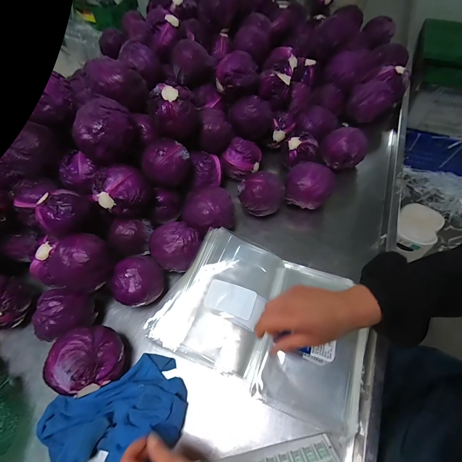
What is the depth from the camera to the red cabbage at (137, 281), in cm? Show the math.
Edge pixels: (108, 284), (165, 284)
Actual size across the line of sight ≈ 11.9 cm
Size in the image = 165 − 108 = 57 px
Focal length ≈ 250 px
Depth = focal length × actual size / size in the image = 250 × 11.9 / 57 = 52.2 cm
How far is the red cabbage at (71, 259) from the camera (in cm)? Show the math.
Edge pixels: (30, 263), (113, 263)
Actual size across the line of sight ≈ 15.6 cm
Size in the image = 113 − 30 = 83 px
Depth = focal length × actual size / size in the image = 250 × 15.6 / 83 = 47.0 cm
